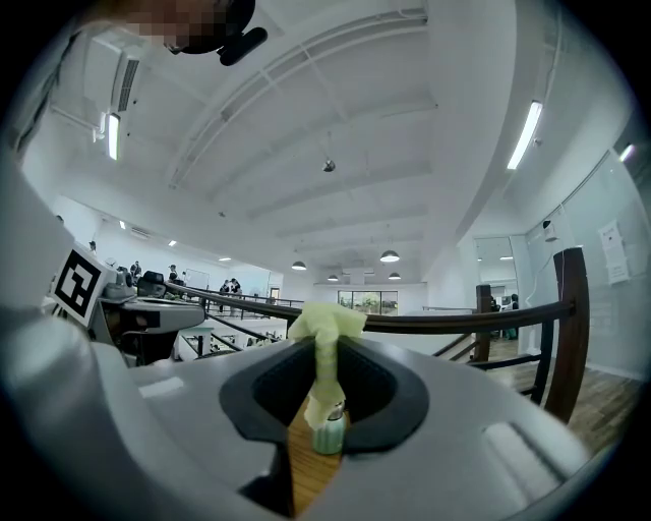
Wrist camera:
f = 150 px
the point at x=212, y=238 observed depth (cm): 442
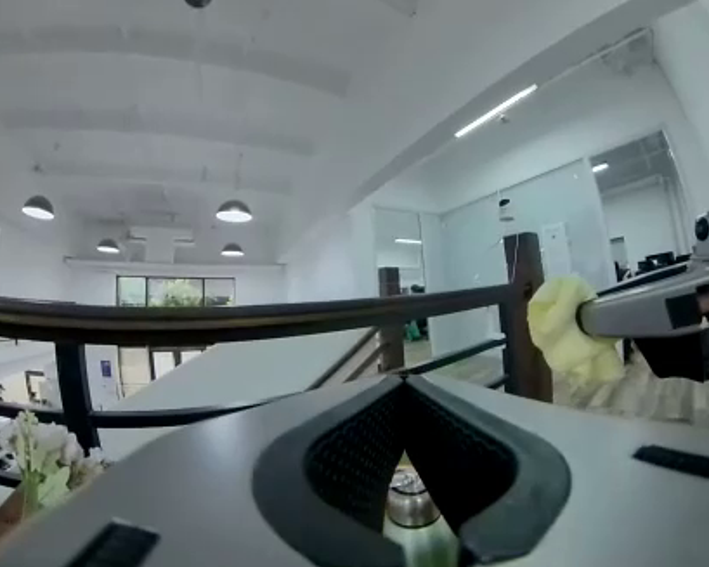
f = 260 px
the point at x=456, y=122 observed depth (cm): 162
